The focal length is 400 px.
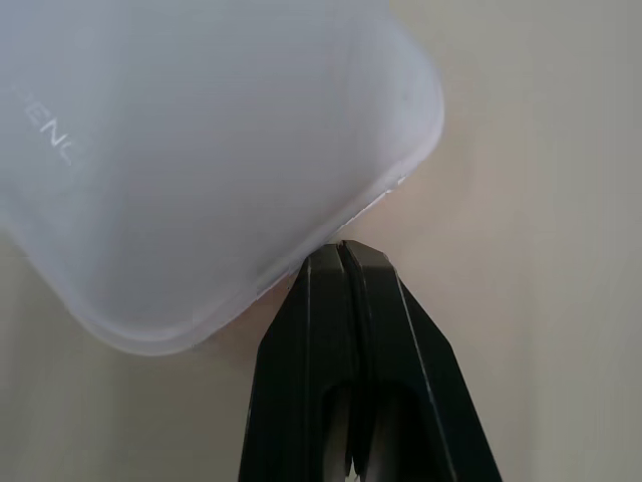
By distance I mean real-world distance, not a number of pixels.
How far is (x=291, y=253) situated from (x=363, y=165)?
26 mm

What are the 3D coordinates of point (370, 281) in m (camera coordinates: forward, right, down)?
(0.069, 0.010, 0.007)

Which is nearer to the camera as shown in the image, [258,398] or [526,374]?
[258,398]

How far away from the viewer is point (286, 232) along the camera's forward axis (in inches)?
3.42

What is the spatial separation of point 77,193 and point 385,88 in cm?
7.6

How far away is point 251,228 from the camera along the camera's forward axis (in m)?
0.087

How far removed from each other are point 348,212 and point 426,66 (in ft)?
0.130

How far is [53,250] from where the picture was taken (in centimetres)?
9.0

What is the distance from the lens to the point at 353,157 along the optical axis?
9.0 cm

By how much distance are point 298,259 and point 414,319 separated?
0.099 ft

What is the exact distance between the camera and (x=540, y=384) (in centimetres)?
9.7

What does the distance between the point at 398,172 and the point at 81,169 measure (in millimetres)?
75

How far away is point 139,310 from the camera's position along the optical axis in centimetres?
8.6

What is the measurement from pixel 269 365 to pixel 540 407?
0.246 ft

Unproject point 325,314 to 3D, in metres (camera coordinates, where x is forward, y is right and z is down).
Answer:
(0.064, 0.002, 0.012)

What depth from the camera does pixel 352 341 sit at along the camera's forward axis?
61mm

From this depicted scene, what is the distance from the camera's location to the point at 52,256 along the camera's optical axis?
90 millimetres

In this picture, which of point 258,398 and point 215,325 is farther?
point 215,325

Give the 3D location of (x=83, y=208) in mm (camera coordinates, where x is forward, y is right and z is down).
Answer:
(91, -54, -8)

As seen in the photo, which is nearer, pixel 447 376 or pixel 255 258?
pixel 447 376

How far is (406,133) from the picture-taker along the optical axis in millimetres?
91
